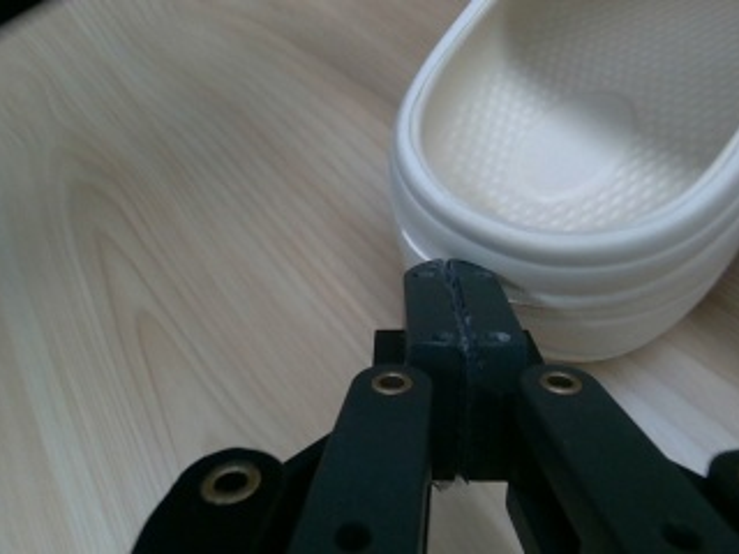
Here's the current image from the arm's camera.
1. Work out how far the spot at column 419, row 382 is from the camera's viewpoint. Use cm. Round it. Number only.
7
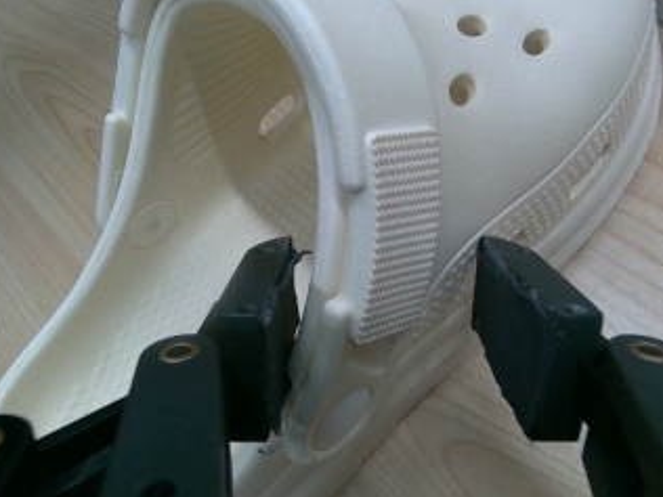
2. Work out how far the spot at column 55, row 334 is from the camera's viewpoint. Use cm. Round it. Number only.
14
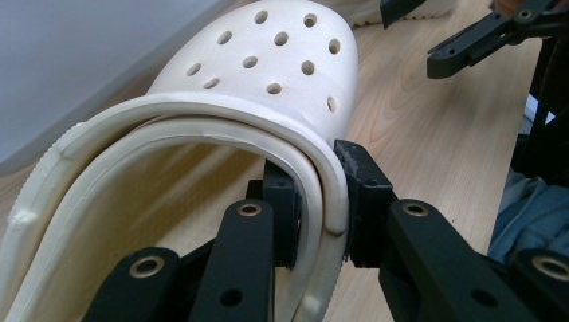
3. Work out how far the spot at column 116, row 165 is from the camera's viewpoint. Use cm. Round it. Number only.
8
